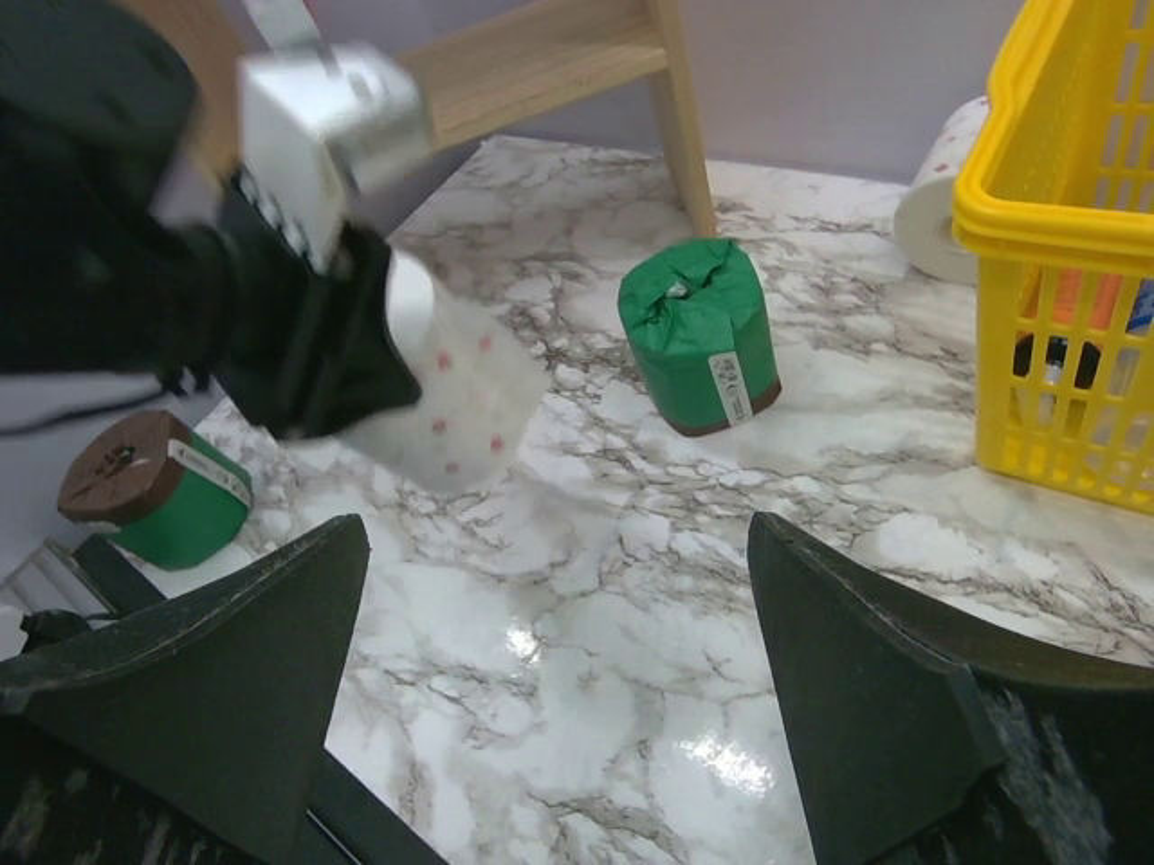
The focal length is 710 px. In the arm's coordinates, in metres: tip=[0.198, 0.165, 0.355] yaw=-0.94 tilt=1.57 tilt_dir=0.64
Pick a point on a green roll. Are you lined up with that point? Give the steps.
Green roll: pixel (691, 305)
Where the gripper would land if lowered vertically: (741, 837)
Offset right in the picture ≈ 0.024 m (measured parallel to the ground, though from here the point appears left of the landing spot)
Offset up in the picture ≈ 0.308 m
Picture right, in the arm's axes = (cos(yaw), sin(yaw)) = (cos(-0.94), sin(-0.94)) = (0.590, -0.808)
Picture up, in the arm's axes = (-sin(yaw), cos(yaw)) = (0.808, 0.590)
Move = offset right × picture right + offset up × picture up = 0.024 × (0.590, -0.808) + 0.308 × (0.808, 0.590) = (0.263, 0.162) m
Target = tip + move = (0.198, 0.165) + (0.263, 0.162) = (0.461, 0.327) m
Distance to move = √(0.263² + 0.162²) = 0.309 m
Lined up (within 0.02 m)? 0.309 ≥ 0.02, so no
